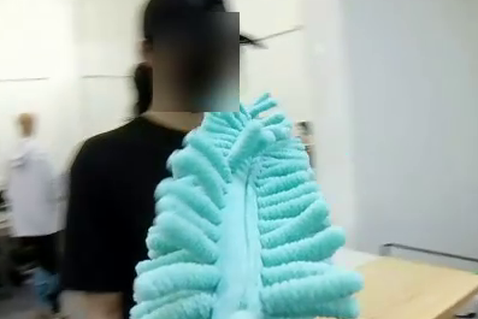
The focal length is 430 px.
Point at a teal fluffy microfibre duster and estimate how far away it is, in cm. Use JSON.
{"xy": [236, 279], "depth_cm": 10.2}
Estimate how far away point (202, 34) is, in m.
0.63
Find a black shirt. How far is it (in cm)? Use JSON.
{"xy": [118, 167], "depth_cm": 69.8}
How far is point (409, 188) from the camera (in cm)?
233.6
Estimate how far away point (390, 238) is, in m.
2.27
